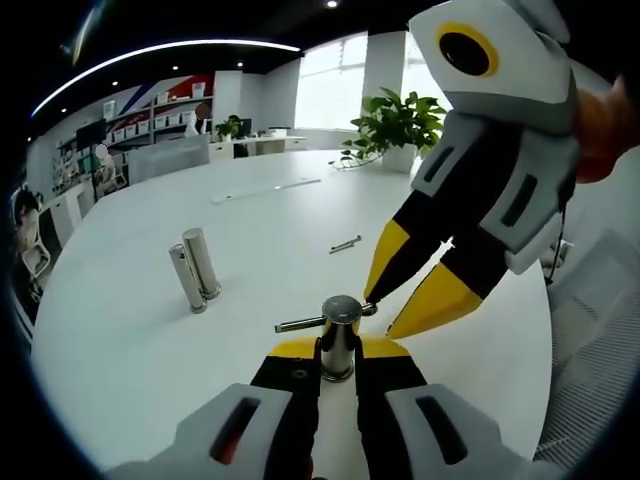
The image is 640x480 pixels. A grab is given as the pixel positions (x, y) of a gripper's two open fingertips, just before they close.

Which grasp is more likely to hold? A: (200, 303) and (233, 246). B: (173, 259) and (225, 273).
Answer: B

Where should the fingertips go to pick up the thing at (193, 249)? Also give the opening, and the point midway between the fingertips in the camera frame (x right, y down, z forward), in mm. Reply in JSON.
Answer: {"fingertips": [[177, 299], [212, 245]], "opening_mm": 77, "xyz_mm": [-119, 21, 153]}

